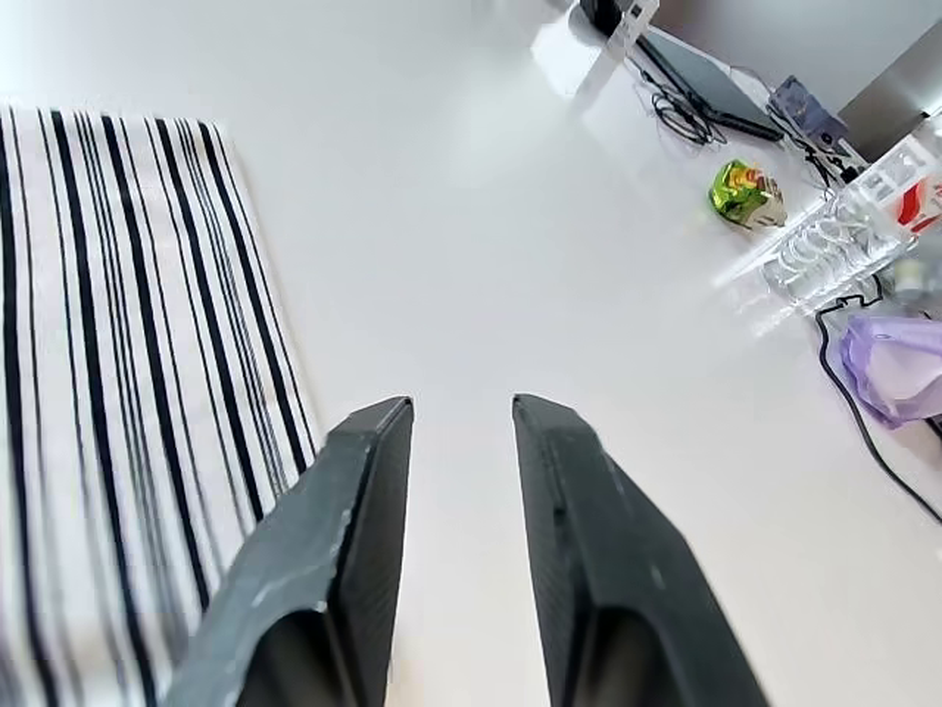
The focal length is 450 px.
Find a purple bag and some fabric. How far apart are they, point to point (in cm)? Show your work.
Purple bag: pixel (891, 354), depth ≈ 39.1 cm
Fabric: pixel (158, 430), depth ≈ 14.9 cm
Gap across the image ≈ 47.7 cm
Depth gap = 39.1 − 14.9 = 24.2 cm
Straight-line distance = √(gap across the image² + depth gap²) = √(47.7² + 24.2²) = 53.5 cm
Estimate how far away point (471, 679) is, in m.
0.154
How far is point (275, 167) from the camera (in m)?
0.240
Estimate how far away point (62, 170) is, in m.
0.183
